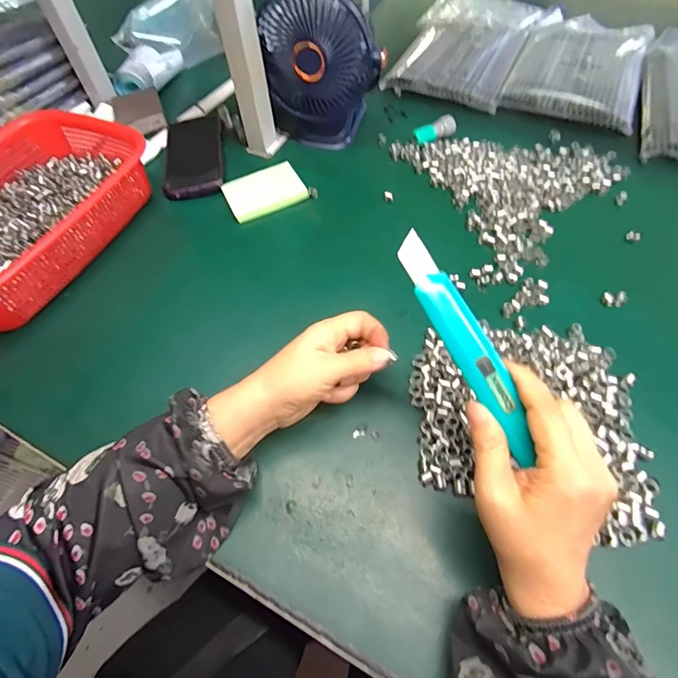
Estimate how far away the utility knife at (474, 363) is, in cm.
25.3
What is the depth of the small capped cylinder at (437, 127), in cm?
55.9
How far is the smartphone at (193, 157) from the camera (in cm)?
55.7
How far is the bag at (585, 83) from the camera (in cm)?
65.1
